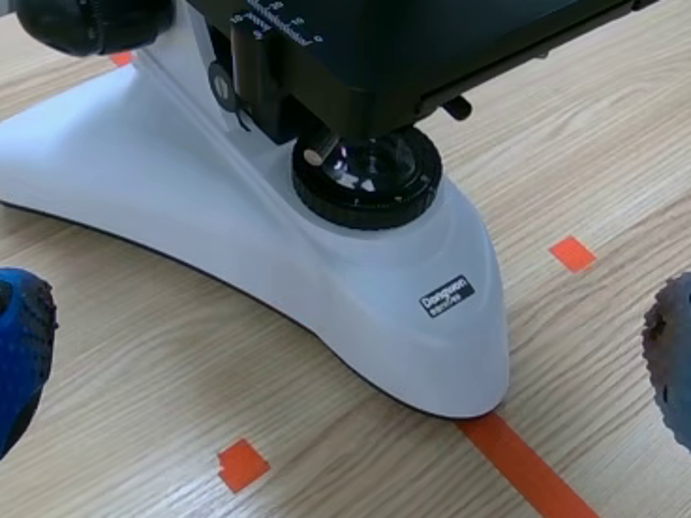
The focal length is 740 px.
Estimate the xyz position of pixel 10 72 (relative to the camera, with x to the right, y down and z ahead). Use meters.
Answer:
(-0.228, -0.127, 0.495)

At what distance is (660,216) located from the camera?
0.443m

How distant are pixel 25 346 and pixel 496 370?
0.259 metres

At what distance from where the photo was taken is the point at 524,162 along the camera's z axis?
46.7 centimetres

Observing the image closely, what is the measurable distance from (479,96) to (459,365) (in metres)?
0.246

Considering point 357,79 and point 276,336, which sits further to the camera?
point 276,336

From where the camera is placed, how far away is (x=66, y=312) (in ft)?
1.204

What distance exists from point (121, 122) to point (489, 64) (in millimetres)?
223

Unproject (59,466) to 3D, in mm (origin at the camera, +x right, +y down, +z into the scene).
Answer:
(-127, 92, 313)

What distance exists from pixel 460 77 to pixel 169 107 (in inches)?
7.97

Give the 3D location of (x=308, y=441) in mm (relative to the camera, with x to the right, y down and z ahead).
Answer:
(-17, 83, 330)

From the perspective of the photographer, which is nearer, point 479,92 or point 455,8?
point 455,8

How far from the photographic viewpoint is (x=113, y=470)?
314 millimetres

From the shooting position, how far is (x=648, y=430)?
1.141 feet

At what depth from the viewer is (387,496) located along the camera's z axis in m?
0.316

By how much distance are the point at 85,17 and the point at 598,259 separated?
28.8 cm

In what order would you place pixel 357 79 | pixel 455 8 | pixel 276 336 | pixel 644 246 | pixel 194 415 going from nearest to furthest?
pixel 357 79, pixel 455 8, pixel 194 415, pixel 276 336, pixel 644 246

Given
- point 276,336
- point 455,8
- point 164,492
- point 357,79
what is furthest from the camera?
point 276,336

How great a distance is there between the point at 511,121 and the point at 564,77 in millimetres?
66

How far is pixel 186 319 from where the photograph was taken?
1.213 ft

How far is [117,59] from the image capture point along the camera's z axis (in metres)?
0.508

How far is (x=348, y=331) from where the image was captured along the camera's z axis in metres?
0.328
